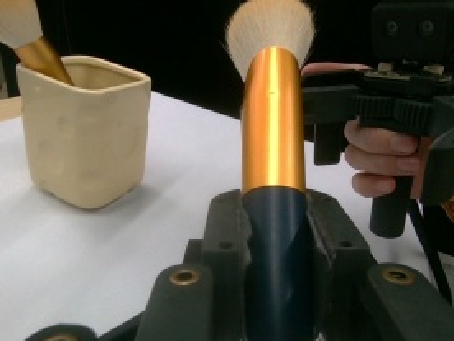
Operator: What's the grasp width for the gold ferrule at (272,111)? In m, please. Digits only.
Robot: 0.016
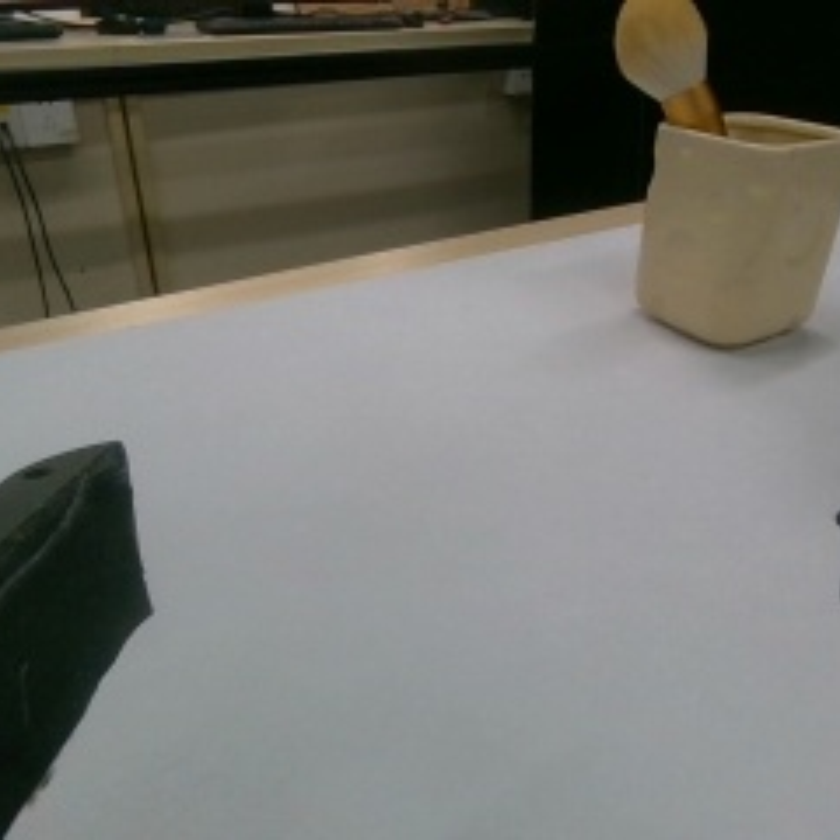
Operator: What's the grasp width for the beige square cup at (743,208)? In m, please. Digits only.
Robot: 0.099
